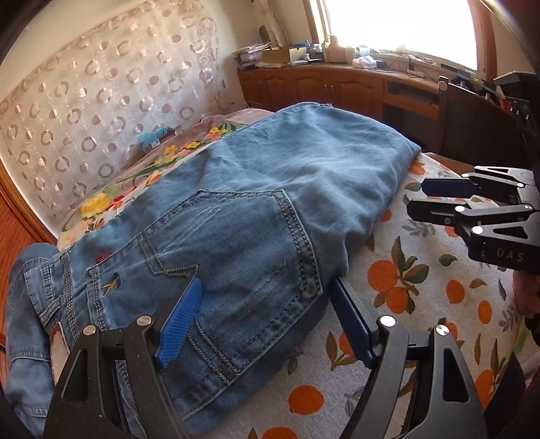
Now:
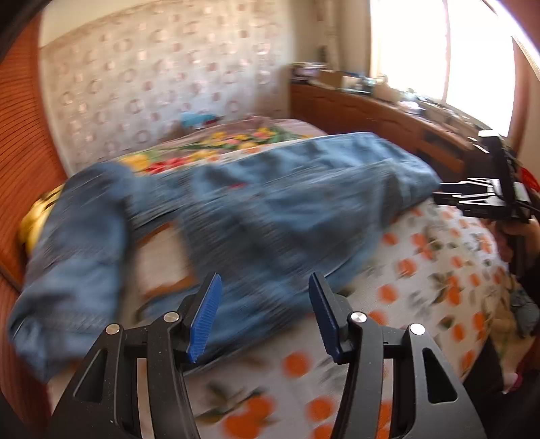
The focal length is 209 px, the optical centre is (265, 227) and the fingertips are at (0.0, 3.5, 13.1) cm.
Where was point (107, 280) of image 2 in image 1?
[41, 376]
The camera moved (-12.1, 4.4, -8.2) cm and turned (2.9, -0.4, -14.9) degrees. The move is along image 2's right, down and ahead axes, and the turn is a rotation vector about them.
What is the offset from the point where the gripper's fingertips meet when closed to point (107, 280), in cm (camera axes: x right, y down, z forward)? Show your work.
Same point in image 1: (41, 376)
Lens distortion: too large to triangulate
Depth by eye ≈ 14.0 cm
Right of the camera ≈ -13.8 cm
Down from the camera ≈ 4.6 cm
From the fingertips = (right, down, depth) − fingertips = (-13.8, 4.6, 14.0) − (0.0, 3.5, 13.1) = (-13.8, 1.1, 0.9) cm
Between the fingers? no
